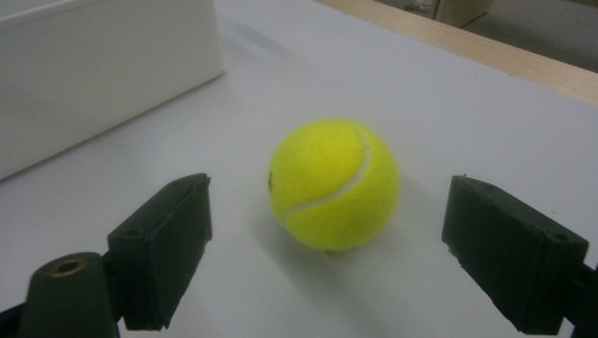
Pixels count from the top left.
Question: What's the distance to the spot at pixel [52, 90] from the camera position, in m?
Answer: 0.204 metres.

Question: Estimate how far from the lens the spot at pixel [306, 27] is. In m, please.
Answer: 0.367 metres.

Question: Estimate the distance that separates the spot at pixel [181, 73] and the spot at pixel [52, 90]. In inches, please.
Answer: 3.6 inches.

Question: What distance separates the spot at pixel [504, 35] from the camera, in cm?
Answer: 170.0 centimetres.

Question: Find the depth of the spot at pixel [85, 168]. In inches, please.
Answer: 8.9 inches.

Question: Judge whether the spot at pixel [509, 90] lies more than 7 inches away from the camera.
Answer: Yes.

